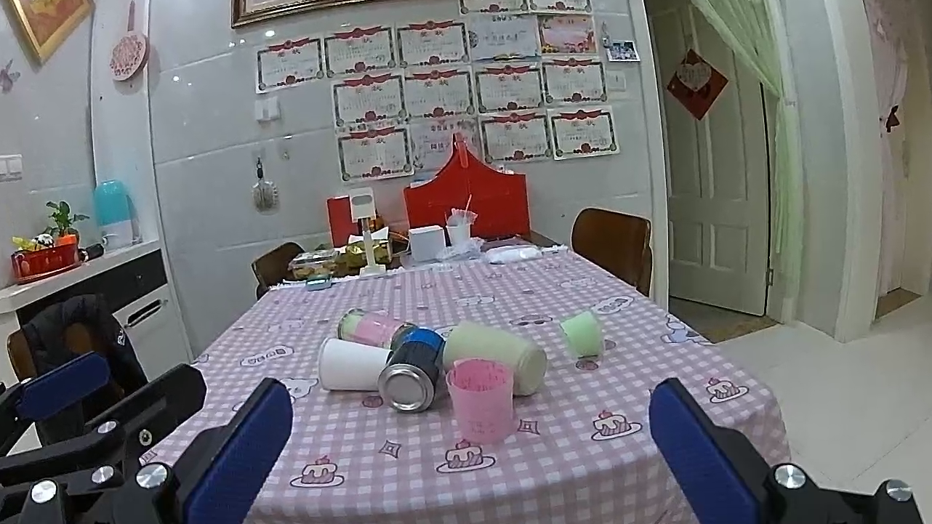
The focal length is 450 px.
[request] Would the pink cup located at (477, 384) make it through a 2.3 centimeters-wide passage?
[reply] no
[request] If I'm looking through this camera, how far away is the pink cup located at (477, 384)? In cm, please.
[reply] 43.4 centimeters
[request] Checking: how far is the white paper cup located at (347, 365) from my camera right now? In cm, please.
[reply] 53.2 centimeters
